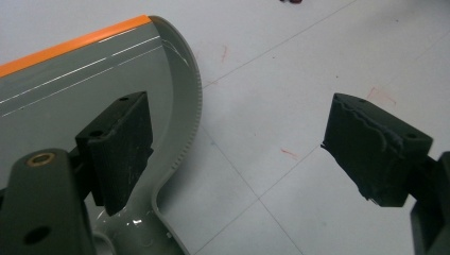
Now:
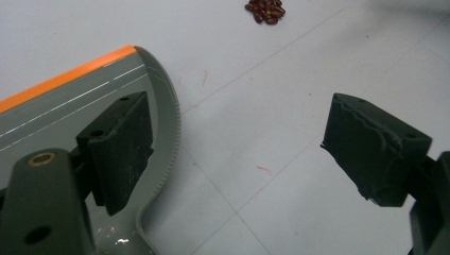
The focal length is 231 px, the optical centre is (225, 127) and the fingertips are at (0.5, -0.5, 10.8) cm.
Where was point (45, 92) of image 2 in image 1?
[49, 59]
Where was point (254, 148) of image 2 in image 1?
[277, 130]
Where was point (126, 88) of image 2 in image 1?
[138, 61]
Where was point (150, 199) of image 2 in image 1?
[164, 180]
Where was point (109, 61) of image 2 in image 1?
[119, 31]
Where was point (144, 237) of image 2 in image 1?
[160, 217]
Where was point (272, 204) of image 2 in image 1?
[297, 191]
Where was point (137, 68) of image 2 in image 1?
[151, 39]
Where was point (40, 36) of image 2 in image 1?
[46, 0]
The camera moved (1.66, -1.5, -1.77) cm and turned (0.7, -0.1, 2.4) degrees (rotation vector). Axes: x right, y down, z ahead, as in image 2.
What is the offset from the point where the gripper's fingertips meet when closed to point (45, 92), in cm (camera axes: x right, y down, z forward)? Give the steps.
In image 1: (49, 59)
Lens distortion: small
With the camera's turn undone = (49, 59) rotated by (-0.7, 0.1, -2.4) degrees = (48, 70)
Shift in y = 70 - 92 = -22 px
Pixels from centre = 70 - 127 = -57 px
Depth = (focal length * move down - pixels from centre * move ahead) / shift = (231 * (-1.5) - (-57) * (-1.77)) / (-22) = (-346.5 - 100.89) / (-22) = -447.39 / (-22) = 20.3 cm
Right of the camera ~ -16.0 cm
Down from the camera ~ -3.1 cm
From the fingertips = (right, down, depth) - fingertips = (-16.0, -3.1, 20.3) - (0.5, -0.5, 10.8) = (-16.5, -2.6, 9.5) cm
Would the fingertips close on that exact spot? no
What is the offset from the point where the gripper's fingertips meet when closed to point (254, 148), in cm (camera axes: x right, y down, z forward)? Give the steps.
In image 1: (277, 130)
Lens distortion: small
With the camera's turn undone = (277, 130) rotated by (-0.7, 0.1, -2.4) degrees = (278, 131)
Shift in x = 278 - 254 = 24 px
Pixels from centre = 278 - 225 = 53 px
Depth = (focal length * move right - pixels from centre * move ahead) / shift = (231 * 1.66 - 53 * (-1.77)) / 24 = (383.46 - (-93.81)) / 24 = 477.27 / 24 = 19.9 cm
Right of the camera = (x - centre x) * depth / focal length = (254 - 225) * 19.9 / 231 = 2.5 cm
Down from the camera = (y - centre y) * depth / focal length = (148 - 127) * 19.9 / 231 = 1.8 cm
From the fingertips = (right, down, depth) - fingertips = (2.5, 1.8, 19.9) - (0.5, -0.5, 10.8) = (2.0, 2.3, 9.1) cm
Would the fingertips close on that exact spot? no
